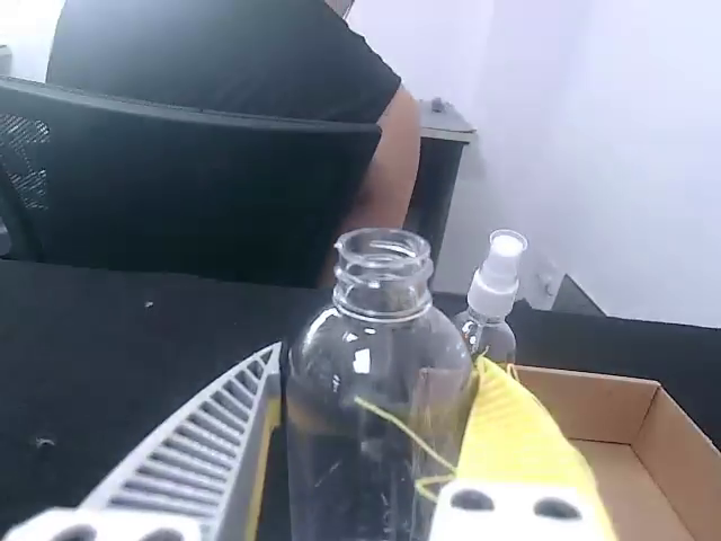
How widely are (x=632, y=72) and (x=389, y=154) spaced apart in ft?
2.54

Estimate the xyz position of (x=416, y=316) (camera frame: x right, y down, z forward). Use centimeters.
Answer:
(1.5, 1.1, 10.8)

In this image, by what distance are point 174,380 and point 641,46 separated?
1.15 metres

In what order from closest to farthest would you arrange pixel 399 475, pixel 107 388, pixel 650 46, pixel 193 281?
pixel 399 475, pixel 107 388, pixel 193 281, pixel 650 46

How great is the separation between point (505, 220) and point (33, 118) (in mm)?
1373

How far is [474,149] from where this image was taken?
68.55 inches

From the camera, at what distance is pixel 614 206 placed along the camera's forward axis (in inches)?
44.87

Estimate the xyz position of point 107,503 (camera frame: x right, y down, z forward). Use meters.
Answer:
(-0.036, 0.036, 0.077)

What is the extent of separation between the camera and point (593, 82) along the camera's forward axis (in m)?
1.22

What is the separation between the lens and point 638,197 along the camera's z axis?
106.8cm

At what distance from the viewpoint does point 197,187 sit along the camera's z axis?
538mm

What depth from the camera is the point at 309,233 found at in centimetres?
61.0

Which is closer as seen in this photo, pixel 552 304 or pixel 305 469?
pixel 305 469

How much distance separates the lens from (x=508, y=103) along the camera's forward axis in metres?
1.58

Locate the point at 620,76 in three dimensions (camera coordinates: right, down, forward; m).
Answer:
(0.603, -0.411, 1.131)

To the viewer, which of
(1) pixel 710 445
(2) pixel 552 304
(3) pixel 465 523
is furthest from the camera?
(2) pixel 552 304

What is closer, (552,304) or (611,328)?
(611,328)

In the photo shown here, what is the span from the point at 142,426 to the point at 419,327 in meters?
0.26

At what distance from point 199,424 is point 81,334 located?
1.125 feet

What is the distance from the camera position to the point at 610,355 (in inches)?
18.39

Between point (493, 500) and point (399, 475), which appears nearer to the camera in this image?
point (493, 500)

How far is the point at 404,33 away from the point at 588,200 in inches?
35.60

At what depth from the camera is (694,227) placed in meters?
0.92
